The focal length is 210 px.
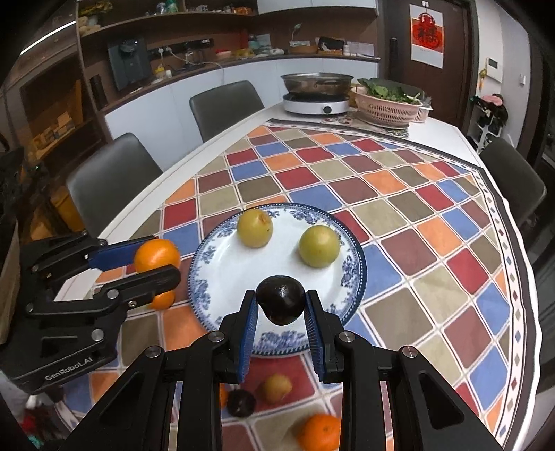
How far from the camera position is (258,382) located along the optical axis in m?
0.175

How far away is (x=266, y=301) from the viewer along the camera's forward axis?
10.9 centimetres

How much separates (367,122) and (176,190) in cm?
60.6

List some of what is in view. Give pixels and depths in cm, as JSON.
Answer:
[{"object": "small yellow fruit", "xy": [275, 388], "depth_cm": 15.3}, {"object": "dark plum", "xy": [282, 304], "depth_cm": 10.6}, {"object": "blue-and-white plate", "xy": [215, 263], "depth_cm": 27.0}]

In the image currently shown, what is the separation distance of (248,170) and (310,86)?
410mm

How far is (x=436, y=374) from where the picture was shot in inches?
1.87

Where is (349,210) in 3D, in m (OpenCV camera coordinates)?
(0.108, -0.044, 0.320)

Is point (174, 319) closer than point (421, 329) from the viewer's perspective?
No

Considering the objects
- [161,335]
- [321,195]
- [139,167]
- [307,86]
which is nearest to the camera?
[161,335]

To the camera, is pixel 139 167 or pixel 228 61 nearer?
pixel 139 167

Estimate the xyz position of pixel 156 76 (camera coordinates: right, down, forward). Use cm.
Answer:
(-81.0, -106.2, 91.3)

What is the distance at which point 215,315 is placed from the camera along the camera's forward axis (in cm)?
21.7

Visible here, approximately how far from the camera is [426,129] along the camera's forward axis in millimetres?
580

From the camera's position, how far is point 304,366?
18.3 centimetres

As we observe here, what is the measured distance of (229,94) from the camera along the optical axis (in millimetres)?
769

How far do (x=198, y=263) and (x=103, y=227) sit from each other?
0.655 m

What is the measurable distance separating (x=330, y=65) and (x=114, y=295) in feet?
6.446

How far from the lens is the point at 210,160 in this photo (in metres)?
0.488
